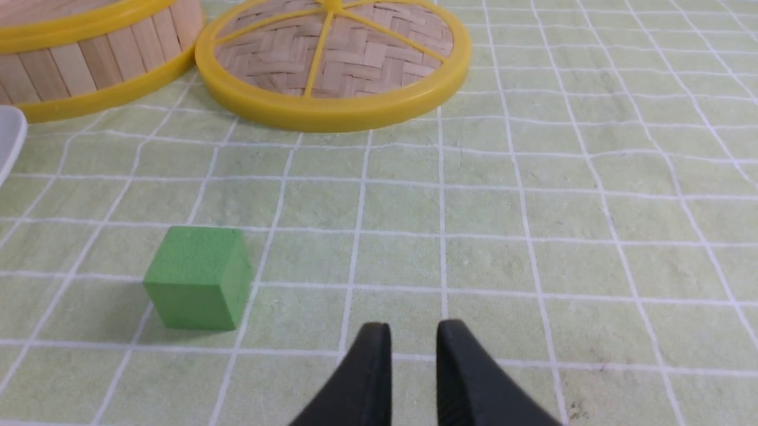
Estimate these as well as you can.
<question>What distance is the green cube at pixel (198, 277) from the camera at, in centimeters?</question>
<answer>about 23.3 centimeters</answer>
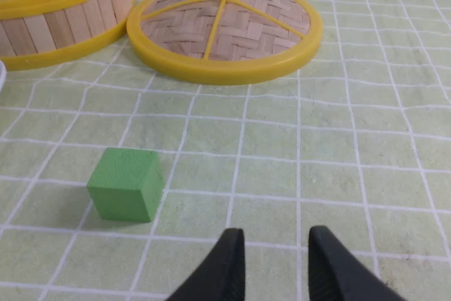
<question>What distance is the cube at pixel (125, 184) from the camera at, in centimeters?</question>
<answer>about 23.3 centimeters</answer>
